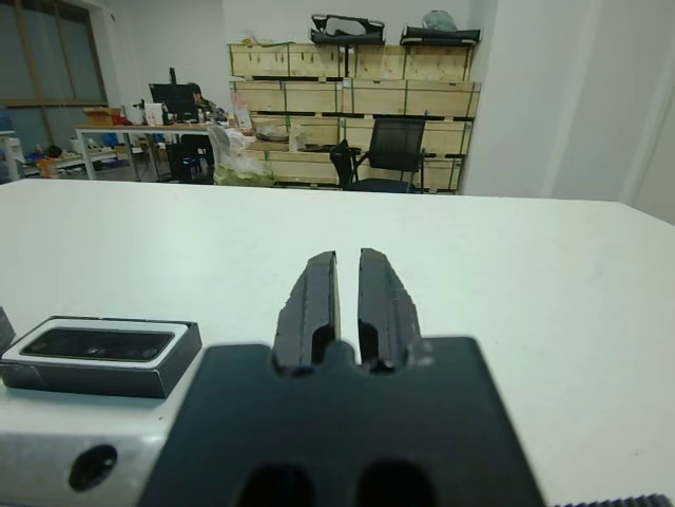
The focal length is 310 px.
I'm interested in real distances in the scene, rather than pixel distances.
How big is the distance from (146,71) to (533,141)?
19.078ft

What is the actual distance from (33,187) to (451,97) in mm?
2570

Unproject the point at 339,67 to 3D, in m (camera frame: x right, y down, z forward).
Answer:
(-0.081, -1.747, 2.674)

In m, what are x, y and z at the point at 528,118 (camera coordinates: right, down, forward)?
(1.330, -1.124, 2.297)

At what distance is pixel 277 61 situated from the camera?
2.696m

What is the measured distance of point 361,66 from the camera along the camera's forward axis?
8.849ft

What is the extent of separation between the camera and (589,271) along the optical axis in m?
0.354

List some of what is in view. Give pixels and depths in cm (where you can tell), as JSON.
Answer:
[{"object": "office chair", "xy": [378, 154], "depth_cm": 246.0}, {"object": "desk", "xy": [126, 132]}]

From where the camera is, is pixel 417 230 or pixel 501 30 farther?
pixel 501 30

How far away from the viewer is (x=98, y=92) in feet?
17.298

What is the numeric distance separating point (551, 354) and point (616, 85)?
2.835 meters

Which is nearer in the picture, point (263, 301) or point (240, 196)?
point (263, 301)

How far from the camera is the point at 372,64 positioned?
2.695 metres

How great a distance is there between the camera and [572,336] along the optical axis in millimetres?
249

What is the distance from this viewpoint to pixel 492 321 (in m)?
0.266

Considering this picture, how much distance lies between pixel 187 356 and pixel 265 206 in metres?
0.409

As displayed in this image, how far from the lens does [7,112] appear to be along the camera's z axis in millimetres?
3836

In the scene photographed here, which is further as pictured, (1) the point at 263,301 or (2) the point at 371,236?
(2) the point at 371,236
